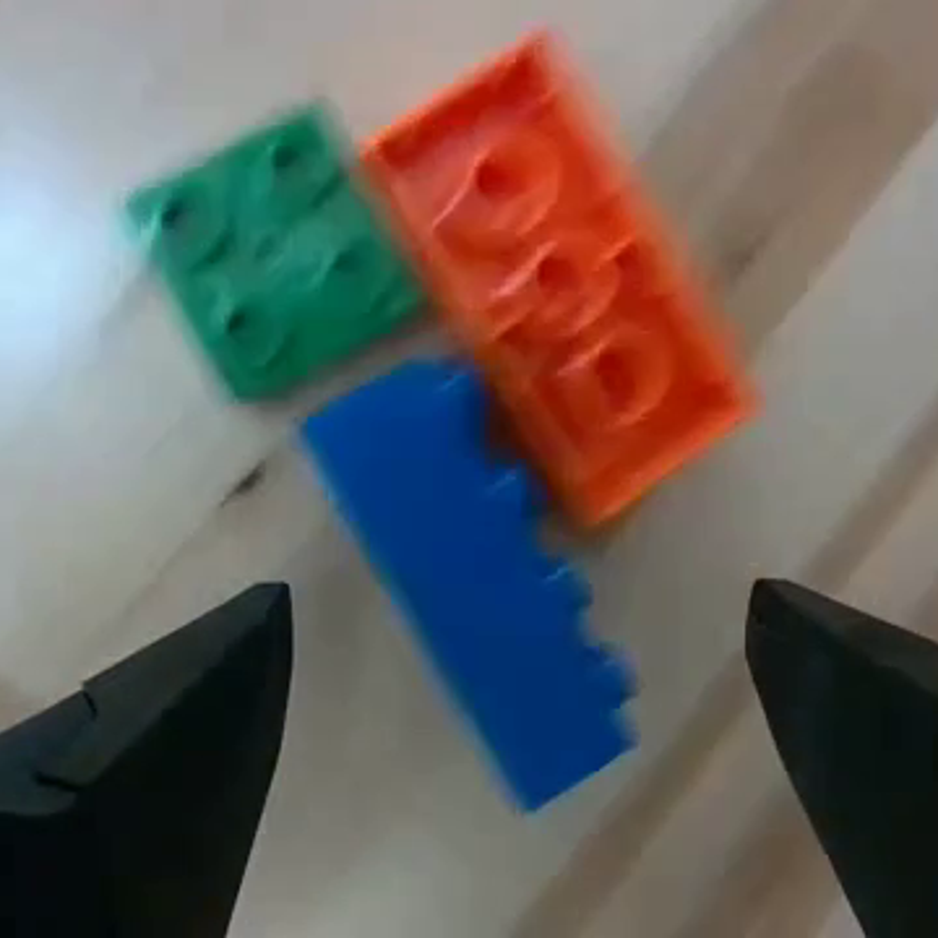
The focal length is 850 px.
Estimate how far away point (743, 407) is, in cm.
12.8
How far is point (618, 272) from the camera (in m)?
0.12
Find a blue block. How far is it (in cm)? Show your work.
Location: (441, 506)
Edge pixels: (375, 380), (582, 778)
Size in the image = sqrt((582 - 375)^2 + (778 - 380)^2) = 449 px
True size: about 6.4 cm
Depth = focal length * true size / size in the image = 850 * 6.4 / 449 = 12.1 cm
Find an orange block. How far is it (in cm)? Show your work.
Location: (574, 311)
Edge pixels: (445, 95), (673, 469)
Size in the image = sqrt((673 - 445)^2 + (469 - 95)^2) = 438 px
True size: about 6.3 cm
Depth = focal length * true size / size in the image = 850 * 6.3 / 438 = 12.2 cm
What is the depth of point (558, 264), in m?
0.12
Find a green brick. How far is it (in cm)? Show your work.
Location: (272, 251)
Edge pixels: (220, 151), (333, 362)
Size in the image = sqrt((333 - 220)^2 + (362 - 151)^2) = 239 px
True size: about 3.2 cm
Depth = focal length * true size / size in the image = 850 * 3.2 / 239 = 11.4 cm
